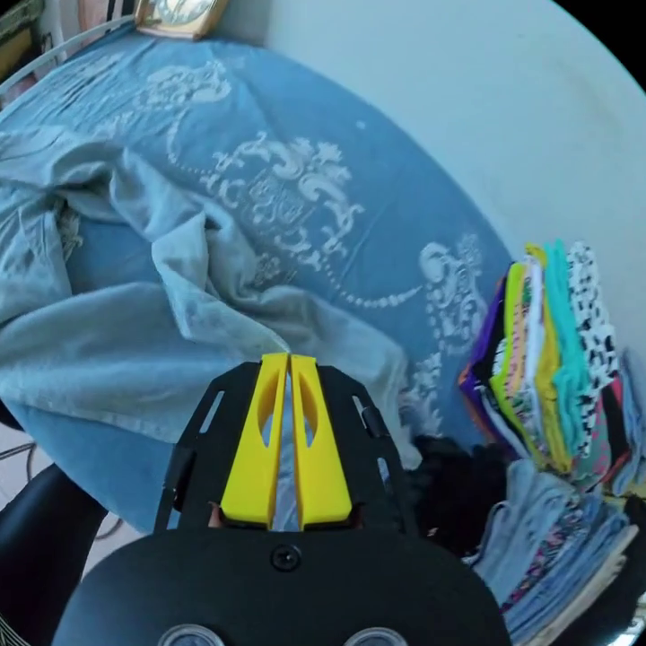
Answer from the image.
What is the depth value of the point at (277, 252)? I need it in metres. 0.339
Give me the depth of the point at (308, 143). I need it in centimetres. 40.5
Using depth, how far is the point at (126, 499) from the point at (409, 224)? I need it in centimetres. 61.6
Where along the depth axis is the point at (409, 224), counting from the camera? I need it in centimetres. 45.4
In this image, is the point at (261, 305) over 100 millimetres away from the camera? Yes
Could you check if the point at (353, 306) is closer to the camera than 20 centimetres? No
